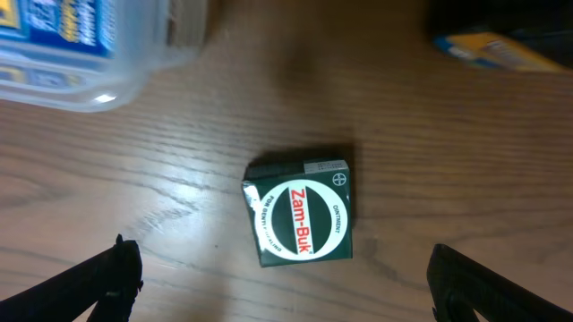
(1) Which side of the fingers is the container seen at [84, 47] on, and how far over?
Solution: That's 9.7 cm to the left.
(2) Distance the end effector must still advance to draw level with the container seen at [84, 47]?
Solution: The container seen at [84, 47]: 7.7 cm.
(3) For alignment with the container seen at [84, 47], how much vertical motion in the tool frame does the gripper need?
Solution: 6.3 cm up in the wrist view.
